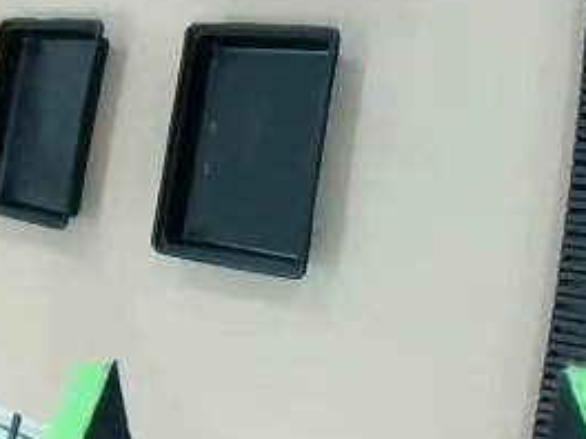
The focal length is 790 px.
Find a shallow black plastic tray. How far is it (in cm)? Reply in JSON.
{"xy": [254, 83], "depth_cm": 64.2}
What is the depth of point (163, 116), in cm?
67.6
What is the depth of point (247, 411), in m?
0.610
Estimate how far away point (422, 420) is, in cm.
55.1
